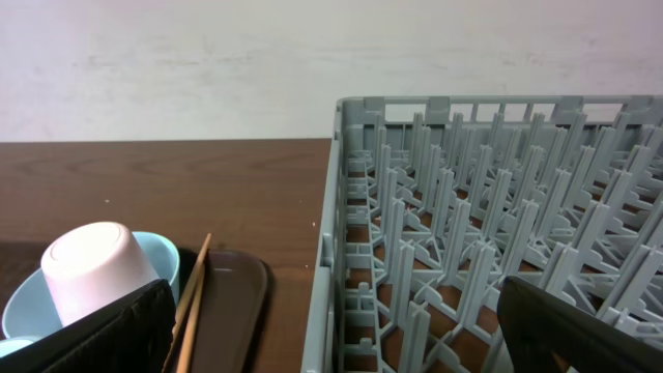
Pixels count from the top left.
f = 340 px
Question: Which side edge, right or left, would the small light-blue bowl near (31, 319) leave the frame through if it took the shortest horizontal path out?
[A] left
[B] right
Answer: [A]

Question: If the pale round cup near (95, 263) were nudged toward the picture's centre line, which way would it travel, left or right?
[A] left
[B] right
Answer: [B]

